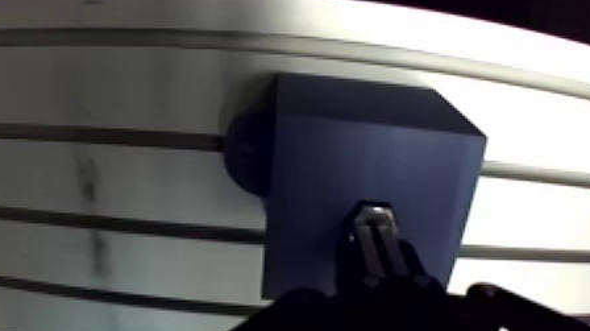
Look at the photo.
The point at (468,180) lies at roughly 17.5cm from the camera.
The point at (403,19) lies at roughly 22.1cm from the camera.
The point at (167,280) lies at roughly 27.2cm from the camera.
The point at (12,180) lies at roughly 24.6cm from the camera.
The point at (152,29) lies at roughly 22.6cm from the camera.
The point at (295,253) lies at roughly 18.6cm from the camera.
